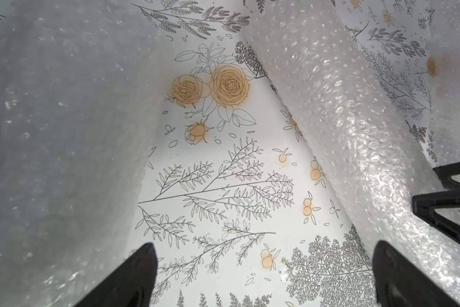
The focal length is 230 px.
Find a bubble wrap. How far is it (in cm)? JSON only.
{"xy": [362, 143], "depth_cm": 19.2}
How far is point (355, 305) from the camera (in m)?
0.245
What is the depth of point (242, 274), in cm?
20.9
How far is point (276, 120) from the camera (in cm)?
24.2
